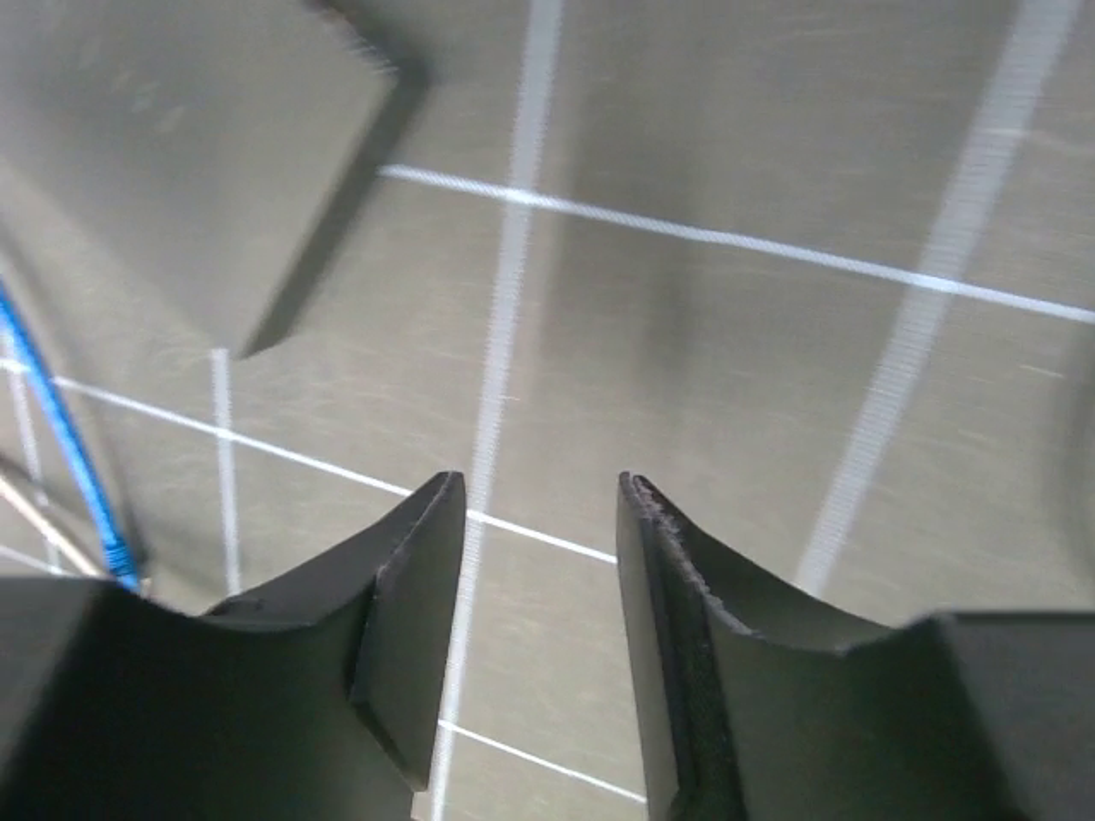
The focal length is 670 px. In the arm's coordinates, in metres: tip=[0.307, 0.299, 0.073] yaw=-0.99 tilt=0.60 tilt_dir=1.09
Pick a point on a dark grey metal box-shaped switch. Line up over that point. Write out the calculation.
Dark grey metal box-shaped switch: pixel (211, 135)
Where the gripper would land: (603, 403)
Error right in the image ≈ -0.104 m
Error up in the image ≈ 0.074 m
Image right, in the arm's axes = (cos(yaw), sin(yaw)) = (cos(-0.99), sin(-0.99)) = (0.549, -0.836)
Image up, in the arm's axes = (-sin(yaw), cos(yaw)) = (0.836, 0.549)
Move = error right × image right + error up × image up = -0.104 × (0.549, -0.836) + 0.074 × (0.836, 0.549) = (0.005, 0.128) m
Target = tip + move = (0.307, 0.299) + (0.005, 0.128) = (0.312, 0.427) m
Distance to move = √(0.005² + 0.128²) = 0.128 m
Already lined up (within 0.02 m)? 0.128 ≥ 0.02, so no
